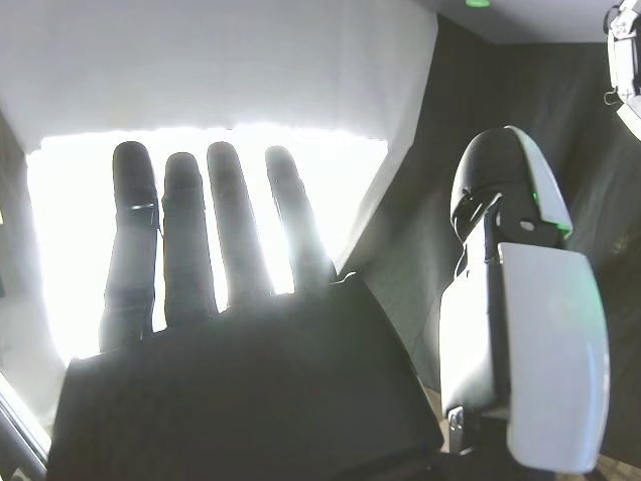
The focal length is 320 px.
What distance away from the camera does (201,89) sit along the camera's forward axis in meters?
0.368

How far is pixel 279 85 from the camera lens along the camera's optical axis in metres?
0.419

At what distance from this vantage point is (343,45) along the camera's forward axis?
44.8cm

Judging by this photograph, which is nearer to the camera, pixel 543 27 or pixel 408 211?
pixel 543 27

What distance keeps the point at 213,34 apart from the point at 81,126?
0.551 feet

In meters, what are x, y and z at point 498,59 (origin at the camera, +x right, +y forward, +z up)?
(0.387, 0.696, 0.394)

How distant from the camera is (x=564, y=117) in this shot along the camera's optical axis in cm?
64.6

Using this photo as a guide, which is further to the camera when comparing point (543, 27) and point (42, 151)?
point (543, 27)

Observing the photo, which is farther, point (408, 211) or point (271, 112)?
point (408, 211)

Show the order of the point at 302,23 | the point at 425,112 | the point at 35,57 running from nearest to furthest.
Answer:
the point at 35,57
the point at 302,23
the point at 425,112

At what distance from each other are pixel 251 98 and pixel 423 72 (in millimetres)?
336

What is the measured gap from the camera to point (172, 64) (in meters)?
0.342

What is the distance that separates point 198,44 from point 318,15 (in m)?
0.161

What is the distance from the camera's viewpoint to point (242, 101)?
401 mm

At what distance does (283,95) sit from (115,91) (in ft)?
0.640

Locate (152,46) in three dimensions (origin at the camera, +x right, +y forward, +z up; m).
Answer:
(-0.170, 0.325, 0.196)

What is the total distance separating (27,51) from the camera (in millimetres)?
269

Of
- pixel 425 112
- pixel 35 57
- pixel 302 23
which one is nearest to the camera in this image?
pixel 35 57

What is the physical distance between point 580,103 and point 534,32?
0.173m

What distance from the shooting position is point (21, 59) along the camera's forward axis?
26.8 centimetres

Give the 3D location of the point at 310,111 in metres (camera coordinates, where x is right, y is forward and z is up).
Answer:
(-0.014, 0.467, 0.184)

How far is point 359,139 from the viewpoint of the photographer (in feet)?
1.826
